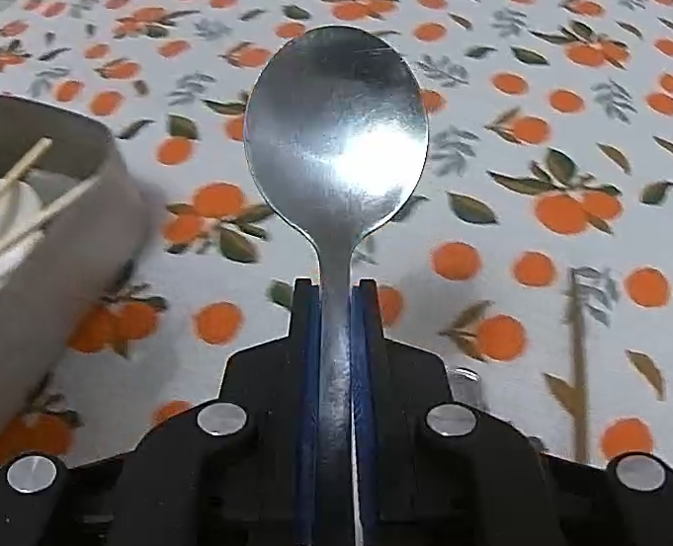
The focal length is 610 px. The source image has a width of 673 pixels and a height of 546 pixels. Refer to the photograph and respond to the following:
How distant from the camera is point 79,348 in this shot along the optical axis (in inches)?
9.81

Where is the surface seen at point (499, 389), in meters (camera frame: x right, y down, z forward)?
(0.061, 0.046, 0.225)

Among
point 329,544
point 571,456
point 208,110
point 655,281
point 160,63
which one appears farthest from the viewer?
point 160,63

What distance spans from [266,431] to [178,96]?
30.8 centimetres

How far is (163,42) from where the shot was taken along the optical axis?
39.1 centimetres

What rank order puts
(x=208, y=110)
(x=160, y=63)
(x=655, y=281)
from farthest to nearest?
(x=160, y=63)
(x=208, y=110)
(x=655, y=281)

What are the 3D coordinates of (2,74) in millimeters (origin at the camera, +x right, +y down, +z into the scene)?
(-250, -137, 386)

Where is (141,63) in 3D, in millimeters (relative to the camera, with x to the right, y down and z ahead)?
(-132, -137, 378)

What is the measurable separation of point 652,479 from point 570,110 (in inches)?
11.19

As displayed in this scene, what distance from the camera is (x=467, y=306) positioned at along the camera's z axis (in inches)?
9.77

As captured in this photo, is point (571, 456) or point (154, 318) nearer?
point (571, 456)

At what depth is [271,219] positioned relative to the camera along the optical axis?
286 millimetres

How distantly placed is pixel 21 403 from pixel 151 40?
0.28 metres

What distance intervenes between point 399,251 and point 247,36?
210mm

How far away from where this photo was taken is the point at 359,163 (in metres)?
0.13

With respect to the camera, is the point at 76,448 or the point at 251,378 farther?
the point at 76,448

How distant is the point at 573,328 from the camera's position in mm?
236

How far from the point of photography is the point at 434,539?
0.250 ft

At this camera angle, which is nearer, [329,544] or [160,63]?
[329,544]

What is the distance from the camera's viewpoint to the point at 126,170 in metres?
0.26

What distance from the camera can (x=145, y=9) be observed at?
1.395 feet

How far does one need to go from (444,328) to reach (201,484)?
0.18m

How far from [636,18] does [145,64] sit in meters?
0.35
